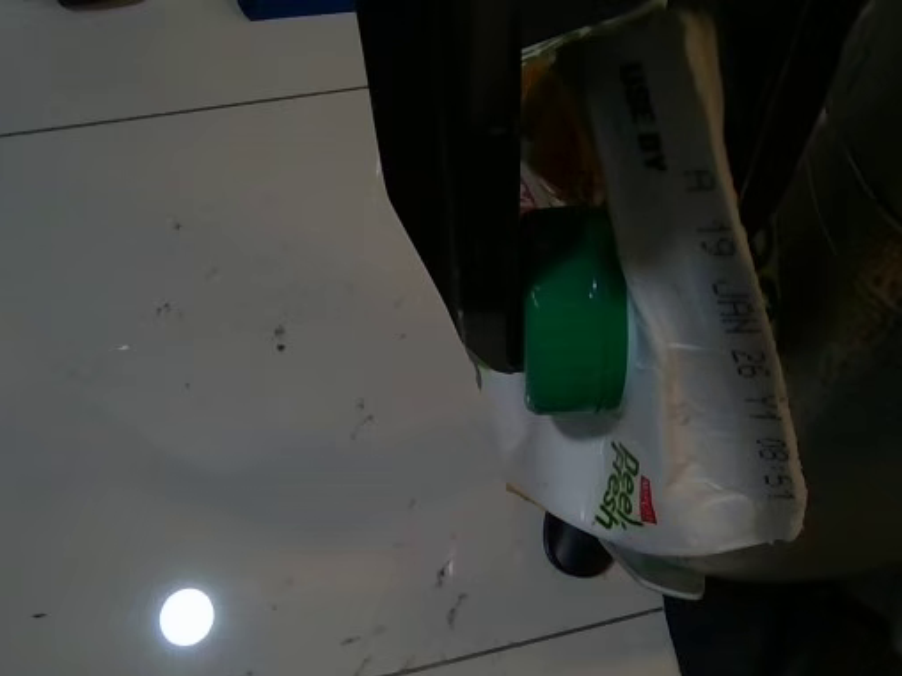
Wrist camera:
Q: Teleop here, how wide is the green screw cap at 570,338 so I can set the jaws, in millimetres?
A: 12 mm
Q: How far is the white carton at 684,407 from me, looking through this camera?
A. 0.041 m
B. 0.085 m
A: B. 0.085 m
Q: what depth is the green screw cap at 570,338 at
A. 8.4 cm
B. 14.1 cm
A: A. 8.4 cm
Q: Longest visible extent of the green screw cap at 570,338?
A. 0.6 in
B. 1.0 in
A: B. 1.0 in
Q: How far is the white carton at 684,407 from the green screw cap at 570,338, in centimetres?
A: 1.6 cm
